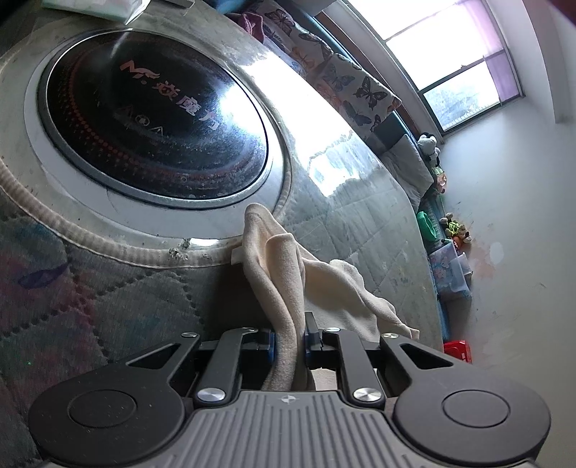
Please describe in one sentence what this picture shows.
A black gripper is positioned at a piece of cream fabric on a grey surface, near a round black object with a silvery surround, with a bright window in the background of the room.
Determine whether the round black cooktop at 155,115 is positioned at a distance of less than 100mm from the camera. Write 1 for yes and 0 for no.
0
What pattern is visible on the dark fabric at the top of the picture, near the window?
Butterfly shapes
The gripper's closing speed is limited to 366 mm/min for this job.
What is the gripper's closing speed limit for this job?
366 mm/min
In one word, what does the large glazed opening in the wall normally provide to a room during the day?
Light
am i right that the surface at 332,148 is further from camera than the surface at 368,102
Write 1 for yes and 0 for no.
0
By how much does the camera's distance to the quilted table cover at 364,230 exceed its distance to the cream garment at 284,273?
211mm
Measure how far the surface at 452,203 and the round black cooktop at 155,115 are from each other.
2726mm
